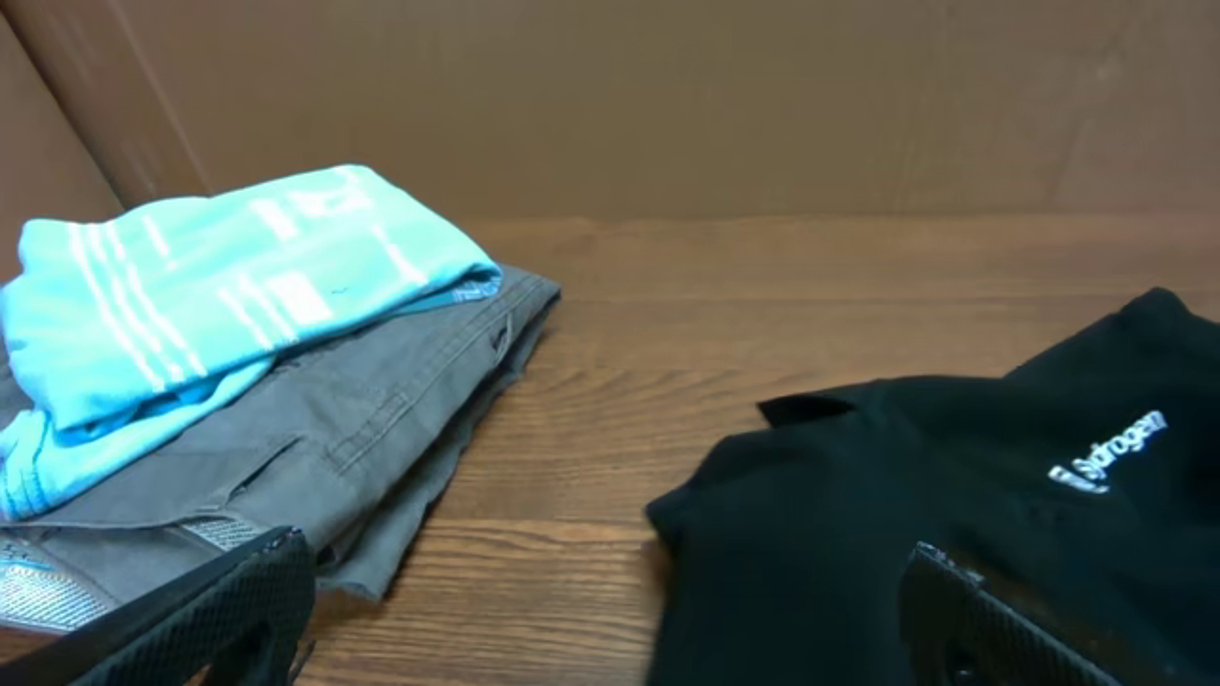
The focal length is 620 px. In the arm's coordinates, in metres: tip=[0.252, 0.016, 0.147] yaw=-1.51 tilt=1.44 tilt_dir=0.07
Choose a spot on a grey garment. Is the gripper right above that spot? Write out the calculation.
Grey garment: at (363, 439)
Spot straight below the gripper: below the image
Offset right in the image ≈ -0.107 m
Offset up in the image ≈ 0.134 m
Image right, in the arm's axes = (cos(yaw), sin(yaw)) = (cos(-1.51), sin(-1.51)) = (0.061, -0.998)
Image up, in the arm's axes = (-sin(yaw), cos(yaw)) = (0.998, 0.061)
Move = offset right * image right + offset up * image up = -0.107 * (0.061, -0.998) + 0.134 * (0.998, 0.061) = (0.127, 0.115) m
Goal = tip + move = (0.252, 0.016) + (0.127, 0.115) = (0.379, 0.131) m
Length of the move = sqrt(0.127^2 + 0.115^2) = 0.171 m
Lined up (within 0.02 m)? 0.171 >= 0.02, so no
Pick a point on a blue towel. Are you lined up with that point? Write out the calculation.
Blue towel: at (210, 286)
Spot straight below the gripper: below the image
Offset right in the image ≈ -0.209 m
Offset up in the image ≈ 0.218 m
Image right, in the arm's axes = (cos(yaw), sin(yaw)) = (cos(-1.51), sin(-1.51)) = (0.061, -0.998)
Image up, in the arm's axes = (-sin(yaw), cos(yaw)) = (0.998, 0.061)
Move = offset right * image right + offset up * image up = -0.209 * (0.061, -0.998) + 0.218 * (0.998, 0.061) = (0.205, 0.222) m
Goal = tip + move = (0.252, 0.016) + (0.205, 0.222) = (0.457, 0.238) m
Length of the move = sqrt(0.205^2 + 0.222^2) = 0.302 m
Lined up (within 0.02 m)? 0.302 >= 0.02, so no
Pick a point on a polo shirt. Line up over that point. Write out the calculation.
Polo shirt: at (954, 515)
Spot straight below the gripper: below the image
Offset right in the image ≈ 0.143 m
Offset up in the image ≈ 0.119 m
Image right, in the arm's axes = (cos(yaw), sin(yaw)) = (cos(-1.51), sin(-1.51)) = (0.061, -0.998)
Image up, in the arm's axes = (-sin(yaw), cos(yaw)) = (0.998, 0.061)
Move = offset right * image right + offset up * image up = 0.143 * (0.061, -0.998) + 0.119 * (0.998, 0.061) = (0.127, -0.135) m
Goal = tip + move = (0.252, 0.016) + (0.127, -0.135) = (0.379, -0.119) m
Length of the move = sqrt(0.127^2 + (-0.135)^2) = 0.185 m
Already lined up (within 0.02 m)? 0.185 >= 0.02, so no
